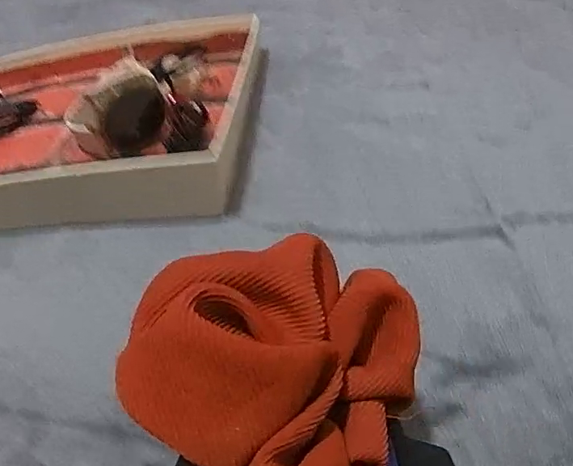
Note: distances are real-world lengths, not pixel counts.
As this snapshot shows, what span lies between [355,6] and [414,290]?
443 mm

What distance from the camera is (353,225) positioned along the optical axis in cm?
22.8

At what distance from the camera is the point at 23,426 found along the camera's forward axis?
0.497 feet

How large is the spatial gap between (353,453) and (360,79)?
0.318 metres

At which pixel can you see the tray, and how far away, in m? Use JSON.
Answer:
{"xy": [27, 213], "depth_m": 0.234}

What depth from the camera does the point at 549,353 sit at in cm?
16.2

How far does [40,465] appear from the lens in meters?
0.140

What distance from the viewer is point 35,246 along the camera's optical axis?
0.753 ft

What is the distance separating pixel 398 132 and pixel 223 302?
0.737 feet

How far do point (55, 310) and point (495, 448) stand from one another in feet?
0.586

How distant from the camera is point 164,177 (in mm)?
221

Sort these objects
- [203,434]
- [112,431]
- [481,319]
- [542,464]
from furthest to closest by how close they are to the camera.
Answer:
1. [481,319]
2. [112,431]
3. [542,464]
4. [203,434]

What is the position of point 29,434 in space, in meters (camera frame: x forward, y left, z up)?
(0.149, 0.091, -0.068)

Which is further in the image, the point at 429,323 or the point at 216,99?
the point at 216,99

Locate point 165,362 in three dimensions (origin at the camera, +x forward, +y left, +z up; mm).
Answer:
(91, 23, -24)

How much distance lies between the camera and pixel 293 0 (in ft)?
1.854

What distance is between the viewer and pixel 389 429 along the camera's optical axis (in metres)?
0.096

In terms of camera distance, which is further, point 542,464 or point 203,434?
point 542,464

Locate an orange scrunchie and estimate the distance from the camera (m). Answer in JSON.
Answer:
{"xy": [261, 350], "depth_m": 0.091}
